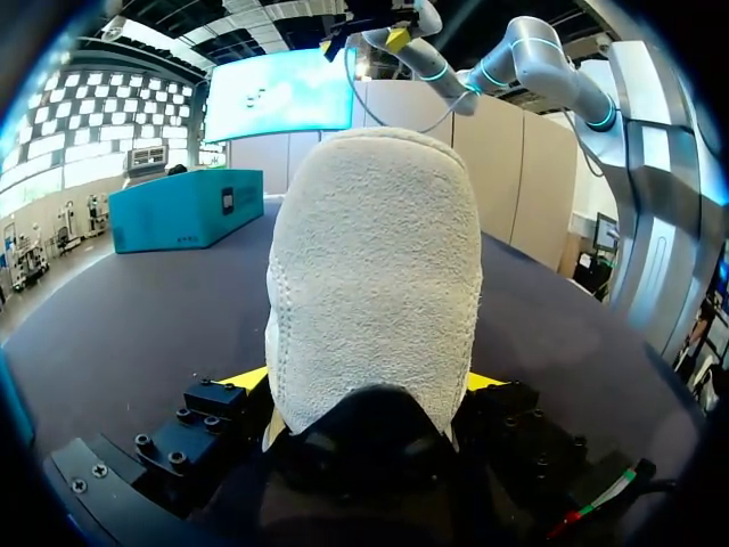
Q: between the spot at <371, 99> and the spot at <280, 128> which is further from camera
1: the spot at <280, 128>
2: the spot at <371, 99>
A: 2
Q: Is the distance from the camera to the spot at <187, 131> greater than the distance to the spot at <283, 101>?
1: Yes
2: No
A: 1
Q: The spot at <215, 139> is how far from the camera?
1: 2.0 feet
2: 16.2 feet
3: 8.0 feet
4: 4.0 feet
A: 4
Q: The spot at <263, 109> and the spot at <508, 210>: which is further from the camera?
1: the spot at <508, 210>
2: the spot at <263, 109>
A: 1
